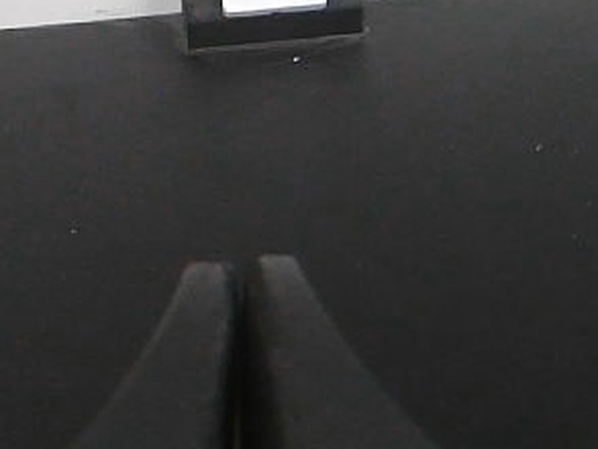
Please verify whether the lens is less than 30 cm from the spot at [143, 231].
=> no
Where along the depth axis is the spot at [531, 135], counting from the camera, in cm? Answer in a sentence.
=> The distance between the lens and the spot at [531, 135] is 65.4 cm.
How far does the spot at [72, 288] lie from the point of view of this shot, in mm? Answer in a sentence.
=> Relative to the camera, the spot at [72, 288] sits at a depth of 529 mm.
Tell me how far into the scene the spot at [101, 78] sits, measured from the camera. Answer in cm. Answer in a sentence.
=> Seen from the camera, the spot at [101, 78] lies at a depth of 75.2 cm.
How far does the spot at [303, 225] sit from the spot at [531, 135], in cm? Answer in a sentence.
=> In the real scene, the spot at [531, 135] and the spot at [303, 225] are separated by 17.6 cm, point to point.
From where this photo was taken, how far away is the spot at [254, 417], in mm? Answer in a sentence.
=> In this image, the depth of the spot at [254, 417] is roughly 100 mm.
